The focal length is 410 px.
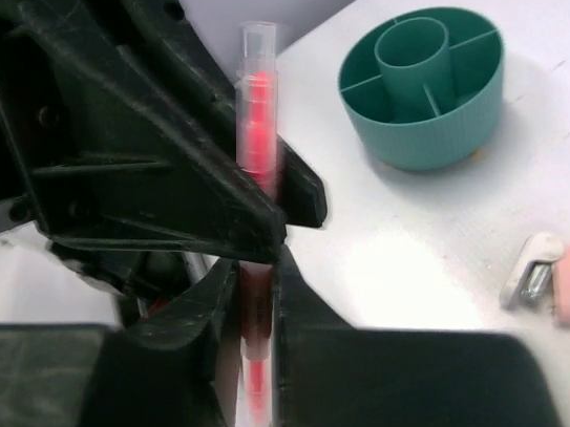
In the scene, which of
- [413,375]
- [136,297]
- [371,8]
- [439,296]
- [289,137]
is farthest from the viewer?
[371,8]

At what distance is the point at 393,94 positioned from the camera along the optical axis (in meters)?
0.394

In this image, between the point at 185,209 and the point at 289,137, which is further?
the point at 289,137

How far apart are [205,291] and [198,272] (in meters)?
0.396

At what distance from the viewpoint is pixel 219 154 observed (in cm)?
10.1

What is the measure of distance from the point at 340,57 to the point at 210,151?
1.700 feet

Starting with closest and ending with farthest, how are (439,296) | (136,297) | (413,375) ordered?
(413,375) < (439,296) < (136,297)

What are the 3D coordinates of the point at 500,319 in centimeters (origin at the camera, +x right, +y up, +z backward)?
(17.5, -8.6, -34.1)

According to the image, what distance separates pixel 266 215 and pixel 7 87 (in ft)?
0.271

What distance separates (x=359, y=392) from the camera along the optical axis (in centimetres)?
3.1

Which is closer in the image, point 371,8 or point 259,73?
point 259,73

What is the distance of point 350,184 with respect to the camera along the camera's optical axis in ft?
1.511

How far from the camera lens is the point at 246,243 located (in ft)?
0.336

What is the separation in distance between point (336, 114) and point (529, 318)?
308 mm

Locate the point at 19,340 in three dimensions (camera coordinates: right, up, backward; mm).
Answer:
(-22, -10, -33)

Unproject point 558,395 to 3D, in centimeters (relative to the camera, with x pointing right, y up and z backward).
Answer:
(19.6, -13.0, -30.1)

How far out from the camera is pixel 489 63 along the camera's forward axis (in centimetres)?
37.7

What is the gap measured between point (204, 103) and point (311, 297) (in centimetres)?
6.2

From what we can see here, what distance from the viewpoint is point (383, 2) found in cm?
58.6

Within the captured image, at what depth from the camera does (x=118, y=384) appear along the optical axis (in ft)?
0.114

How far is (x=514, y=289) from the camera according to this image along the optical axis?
32.6 cm

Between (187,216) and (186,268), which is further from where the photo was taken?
(186,268)

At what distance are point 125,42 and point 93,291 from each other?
49.4 centimetres
